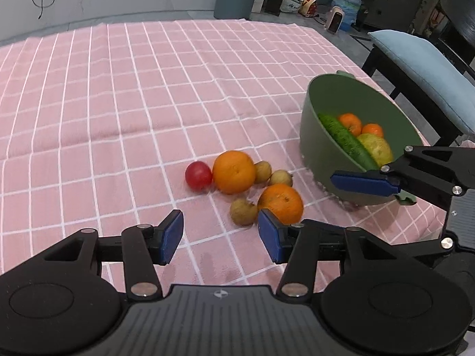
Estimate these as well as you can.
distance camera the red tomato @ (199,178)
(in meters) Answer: 0.246 m.
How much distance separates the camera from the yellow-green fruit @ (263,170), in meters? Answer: 0.266 m.
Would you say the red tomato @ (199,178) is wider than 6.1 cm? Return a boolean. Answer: False
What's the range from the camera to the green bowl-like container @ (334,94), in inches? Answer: 13.3 in.
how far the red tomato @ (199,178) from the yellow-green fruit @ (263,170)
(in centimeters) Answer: 6.9 cm.
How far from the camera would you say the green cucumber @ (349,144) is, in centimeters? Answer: 26.6 cm.
